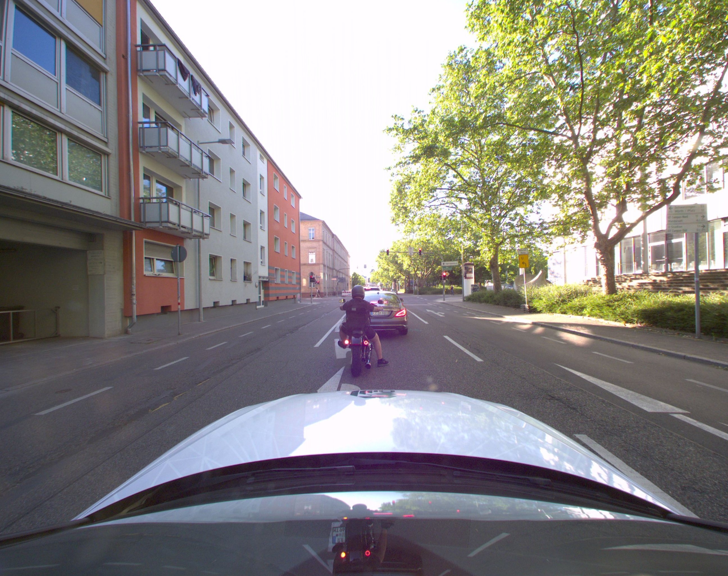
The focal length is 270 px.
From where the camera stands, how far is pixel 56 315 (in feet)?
29.8

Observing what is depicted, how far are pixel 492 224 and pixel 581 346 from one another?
1229 cm

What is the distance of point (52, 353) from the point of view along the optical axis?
7.01 metres

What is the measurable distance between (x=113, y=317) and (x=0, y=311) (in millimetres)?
2897

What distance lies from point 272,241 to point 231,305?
8.15 metres

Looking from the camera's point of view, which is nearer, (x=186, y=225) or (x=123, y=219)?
(x=123, y=219)

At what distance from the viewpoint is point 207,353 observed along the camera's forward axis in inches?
273

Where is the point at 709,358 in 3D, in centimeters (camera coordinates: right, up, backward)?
(691, -145, -553)

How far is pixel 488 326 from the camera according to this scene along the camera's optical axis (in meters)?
10.7

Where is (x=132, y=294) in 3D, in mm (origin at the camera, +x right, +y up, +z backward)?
(-8210, -286, -9471)

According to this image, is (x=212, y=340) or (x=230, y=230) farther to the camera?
(x=230, y=230)

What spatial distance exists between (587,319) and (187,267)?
680 inches

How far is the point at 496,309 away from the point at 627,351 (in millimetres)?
11115

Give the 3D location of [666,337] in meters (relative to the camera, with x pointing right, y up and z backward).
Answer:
(8.06, -1.37, -7.39)

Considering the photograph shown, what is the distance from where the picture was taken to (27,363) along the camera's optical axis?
6.02m

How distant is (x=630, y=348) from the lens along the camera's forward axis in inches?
268

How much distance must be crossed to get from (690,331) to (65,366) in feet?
51.5

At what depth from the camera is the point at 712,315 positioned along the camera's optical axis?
717 cm

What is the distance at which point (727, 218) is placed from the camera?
55.9 feet

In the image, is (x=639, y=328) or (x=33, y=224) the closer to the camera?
(x=33, y=224)

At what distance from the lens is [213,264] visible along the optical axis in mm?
15354

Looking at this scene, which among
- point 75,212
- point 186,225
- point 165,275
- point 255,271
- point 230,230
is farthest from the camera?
point 255,271

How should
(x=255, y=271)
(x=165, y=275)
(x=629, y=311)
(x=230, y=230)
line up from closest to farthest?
1. (x=629, y=311)
2. (x=165, y=275)
3. (x=230, y=230)
4. (x=255, y=271)
